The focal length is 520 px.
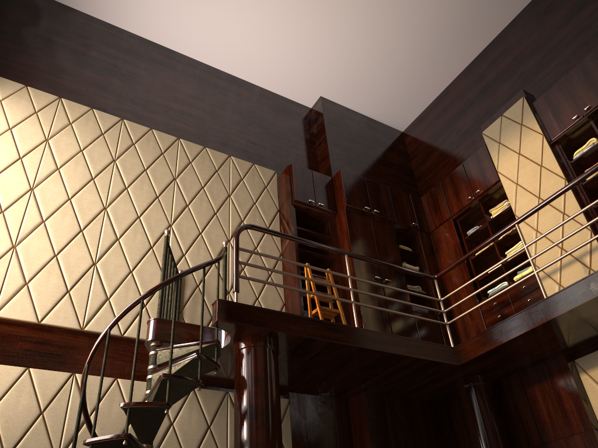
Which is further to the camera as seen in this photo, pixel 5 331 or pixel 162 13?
pixel 162 13

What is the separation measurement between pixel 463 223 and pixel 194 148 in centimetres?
318

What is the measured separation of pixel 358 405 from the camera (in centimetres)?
470

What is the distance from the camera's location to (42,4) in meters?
5.68

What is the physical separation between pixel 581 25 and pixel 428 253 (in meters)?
2.93

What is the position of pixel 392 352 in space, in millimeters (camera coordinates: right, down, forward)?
(729, 996, 4026)

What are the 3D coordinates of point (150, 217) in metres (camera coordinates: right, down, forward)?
(-1.39, -0.06, 4.83)

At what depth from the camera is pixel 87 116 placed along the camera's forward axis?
510 centimetres

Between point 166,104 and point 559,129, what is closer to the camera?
point 559,129

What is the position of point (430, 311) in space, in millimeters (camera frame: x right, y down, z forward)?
(1441, 966, 5691)

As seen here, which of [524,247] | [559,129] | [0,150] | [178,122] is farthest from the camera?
[178,122]

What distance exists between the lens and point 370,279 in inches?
208

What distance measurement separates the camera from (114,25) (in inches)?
241

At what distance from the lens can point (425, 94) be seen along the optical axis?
7.30 meters

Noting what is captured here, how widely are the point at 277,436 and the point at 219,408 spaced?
3.44 ft

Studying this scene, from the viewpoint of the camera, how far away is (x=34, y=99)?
16.0 feet

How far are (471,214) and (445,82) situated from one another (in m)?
2.21

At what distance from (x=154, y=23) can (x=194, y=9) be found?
20.6 inches

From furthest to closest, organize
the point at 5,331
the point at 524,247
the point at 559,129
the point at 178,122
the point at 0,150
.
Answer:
the point at 178,122
the point at 559,129
the point at 0,150
the point at 524,247
the point at 5,331

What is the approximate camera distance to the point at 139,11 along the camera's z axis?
236 inches

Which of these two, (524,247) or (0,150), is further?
(0,150)

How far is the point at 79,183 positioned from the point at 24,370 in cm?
173

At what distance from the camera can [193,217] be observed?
16.7 feet
